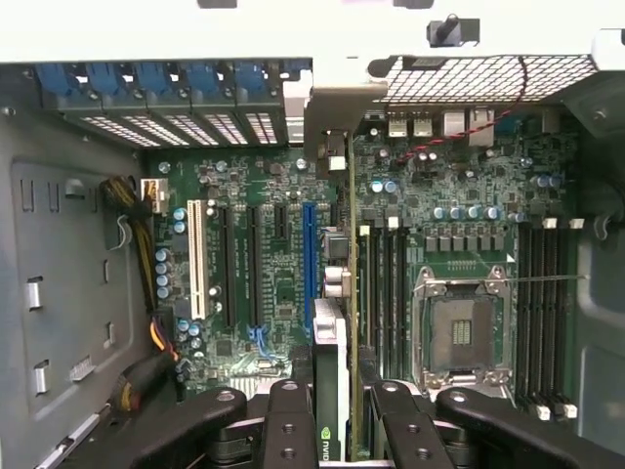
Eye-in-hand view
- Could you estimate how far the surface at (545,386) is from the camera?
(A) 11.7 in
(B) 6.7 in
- (A)
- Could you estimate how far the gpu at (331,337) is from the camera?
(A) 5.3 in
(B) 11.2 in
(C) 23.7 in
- (A)
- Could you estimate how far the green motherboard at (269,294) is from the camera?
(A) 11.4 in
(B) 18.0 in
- (A)
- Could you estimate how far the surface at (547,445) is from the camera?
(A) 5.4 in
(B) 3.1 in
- (B)
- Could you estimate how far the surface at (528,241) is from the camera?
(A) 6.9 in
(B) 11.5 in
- (B)
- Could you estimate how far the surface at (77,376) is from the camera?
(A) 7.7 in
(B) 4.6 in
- (A)
